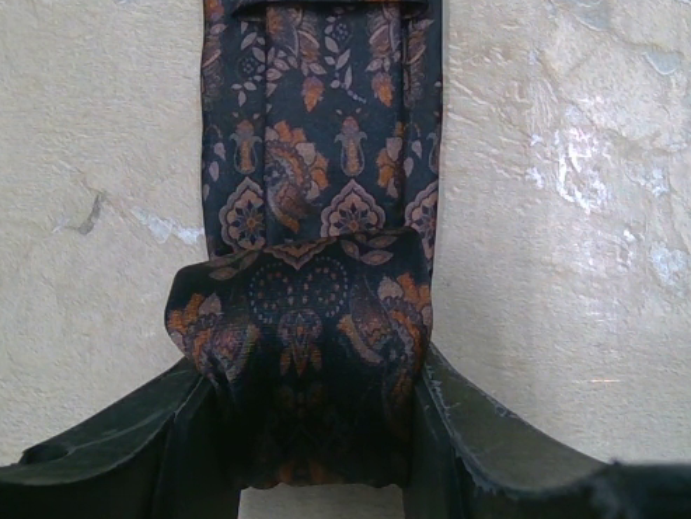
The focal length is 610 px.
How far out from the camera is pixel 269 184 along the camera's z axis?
0.501ft

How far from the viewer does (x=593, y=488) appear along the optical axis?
3.8 centimetres

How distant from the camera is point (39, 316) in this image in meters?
0.161

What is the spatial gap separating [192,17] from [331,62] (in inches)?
1.76

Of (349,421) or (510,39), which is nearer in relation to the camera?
(349,421)

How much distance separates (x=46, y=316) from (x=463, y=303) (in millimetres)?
109

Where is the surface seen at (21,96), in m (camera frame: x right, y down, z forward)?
(-0.090, -0.045, 0.166)

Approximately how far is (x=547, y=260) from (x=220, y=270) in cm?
8.4

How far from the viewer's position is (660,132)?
0.507 feet

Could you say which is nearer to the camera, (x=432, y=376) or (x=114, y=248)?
(x=432, y=376)

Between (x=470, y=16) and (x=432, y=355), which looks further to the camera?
(x=470, y=16)

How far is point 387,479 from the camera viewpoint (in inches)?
4.71

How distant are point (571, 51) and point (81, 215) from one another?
13.8 cm

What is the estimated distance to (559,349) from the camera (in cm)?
15.3

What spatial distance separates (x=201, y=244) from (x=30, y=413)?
0.062 meters

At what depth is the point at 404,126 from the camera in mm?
152

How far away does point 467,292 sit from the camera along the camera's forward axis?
0.508 ft

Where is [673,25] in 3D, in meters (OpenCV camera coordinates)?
(0.088, -0.062, 0.156)

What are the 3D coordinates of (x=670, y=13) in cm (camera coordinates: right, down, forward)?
(8.7, -6.6, 15.7)

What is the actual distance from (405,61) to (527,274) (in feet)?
0.206

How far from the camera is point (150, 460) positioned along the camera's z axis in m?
0.074
